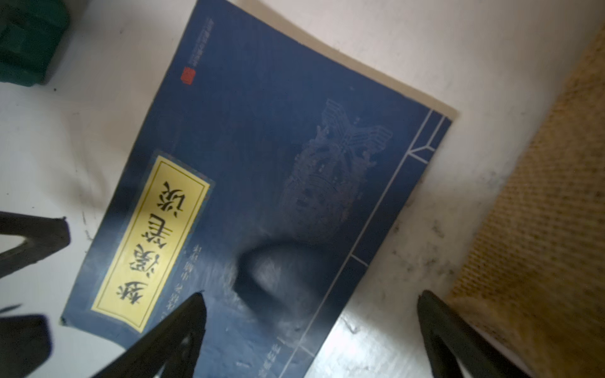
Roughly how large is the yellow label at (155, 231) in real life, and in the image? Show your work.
Physical span ≈ 9.1 cm
Edge pixels: (115, 318), (184, 169)
Apparent span = √((184 − 115)² + (318 − 169)²) = 164 px
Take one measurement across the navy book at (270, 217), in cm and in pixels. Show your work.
Physical span ≈ 13.6 cm
Edge pixels: (129, 155), (370, 262)
Apparent span = √((370 − 129)² + (262 − 155)²) = 264 px
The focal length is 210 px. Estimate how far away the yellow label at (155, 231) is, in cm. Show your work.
Depth = focal length × physical span ÷ apparent span = 210 × 9.1 ÷ 164 = 11.7 cm
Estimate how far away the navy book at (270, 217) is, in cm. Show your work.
Depth = focal length × physical span ÷ apparent span = 210 × 13.6 ÷ 264 = 10.8 cm
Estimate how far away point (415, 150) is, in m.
0.093
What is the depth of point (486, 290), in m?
0.083
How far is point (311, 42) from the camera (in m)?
0.113
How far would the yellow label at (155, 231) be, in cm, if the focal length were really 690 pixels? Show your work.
Depth = focal length × physical span ÷ apparent span = 690 × 9.1 ÷ 164 = 38.3 cm
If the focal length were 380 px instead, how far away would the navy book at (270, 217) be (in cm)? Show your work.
Depth = focal length × physical span ÷ apparent span = 380 × 13.6 ÷ 264 = 19.6 cm
